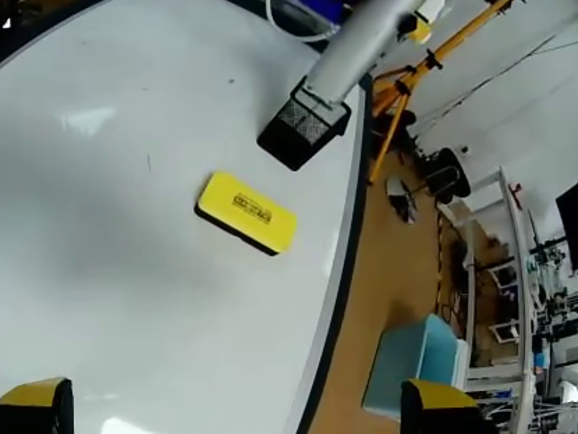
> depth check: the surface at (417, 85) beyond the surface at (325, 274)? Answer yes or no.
Yes.
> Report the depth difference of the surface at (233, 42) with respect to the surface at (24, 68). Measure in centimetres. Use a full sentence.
How much farther the surface at (233, 42) is than the surface at (24, 68) from the camera: 24.3cm.
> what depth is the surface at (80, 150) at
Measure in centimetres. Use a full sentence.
Along the camera's viewing axis, the surface at (80, 150) is 25.7cm out.
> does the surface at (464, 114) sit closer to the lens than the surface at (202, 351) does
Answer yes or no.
No.
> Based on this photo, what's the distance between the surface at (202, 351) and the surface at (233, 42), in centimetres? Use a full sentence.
The Euclidean distance from the surface at (202, 351) to the surface at (233, 42) measures 52.7cm.
